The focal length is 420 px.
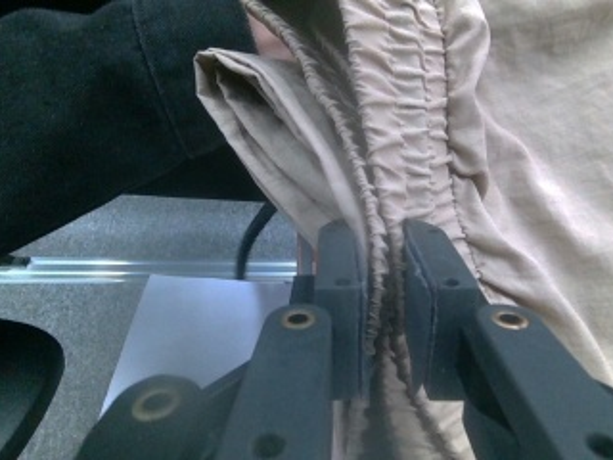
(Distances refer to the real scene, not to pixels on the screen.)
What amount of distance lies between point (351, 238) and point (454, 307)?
31 mm

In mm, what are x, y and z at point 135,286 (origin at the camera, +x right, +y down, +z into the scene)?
(-470, 156, 1190)

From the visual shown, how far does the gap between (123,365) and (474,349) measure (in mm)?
255

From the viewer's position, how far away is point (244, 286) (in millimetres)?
330

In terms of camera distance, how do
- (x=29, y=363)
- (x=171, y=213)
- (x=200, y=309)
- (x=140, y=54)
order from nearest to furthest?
1. (x=140, y=54)
2. (x=29, y=363)
3. (x=200, y=309)
4. (x=171, y=213)

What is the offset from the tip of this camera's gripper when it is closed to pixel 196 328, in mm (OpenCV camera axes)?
(-94, 62, 186)

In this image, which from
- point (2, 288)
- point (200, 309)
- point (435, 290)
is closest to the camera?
point (435, 290)

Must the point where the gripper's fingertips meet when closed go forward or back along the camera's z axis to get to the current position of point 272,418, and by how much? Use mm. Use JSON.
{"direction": "back", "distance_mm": 60}

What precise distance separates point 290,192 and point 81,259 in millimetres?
1288

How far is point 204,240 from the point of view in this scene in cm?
132.3

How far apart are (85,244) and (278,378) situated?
4.608 feet

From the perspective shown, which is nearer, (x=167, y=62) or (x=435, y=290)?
(x=435, y=290)

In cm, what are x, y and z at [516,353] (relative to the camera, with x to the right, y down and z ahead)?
(3.2, 1.9, 6.1)

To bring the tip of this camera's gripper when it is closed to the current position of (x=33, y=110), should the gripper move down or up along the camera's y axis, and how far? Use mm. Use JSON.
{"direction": "up", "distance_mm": 67}

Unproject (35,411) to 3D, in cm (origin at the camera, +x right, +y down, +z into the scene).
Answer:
(-14.2, 9.6, 23.1)

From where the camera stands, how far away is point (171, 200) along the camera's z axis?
57.75 inches

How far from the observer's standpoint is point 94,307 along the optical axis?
1.130m

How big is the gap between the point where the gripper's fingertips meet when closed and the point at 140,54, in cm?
17.1

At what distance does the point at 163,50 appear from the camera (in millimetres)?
212

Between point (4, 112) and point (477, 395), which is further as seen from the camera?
point (4, 112)

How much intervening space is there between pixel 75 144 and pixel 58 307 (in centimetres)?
105.4

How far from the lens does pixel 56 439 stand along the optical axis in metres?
0.881

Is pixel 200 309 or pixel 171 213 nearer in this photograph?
pixel 200 309

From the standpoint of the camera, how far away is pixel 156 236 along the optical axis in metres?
1.338

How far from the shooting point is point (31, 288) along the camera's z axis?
3.782 ft

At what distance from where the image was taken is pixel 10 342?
251 mm

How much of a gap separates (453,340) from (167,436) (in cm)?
5.1
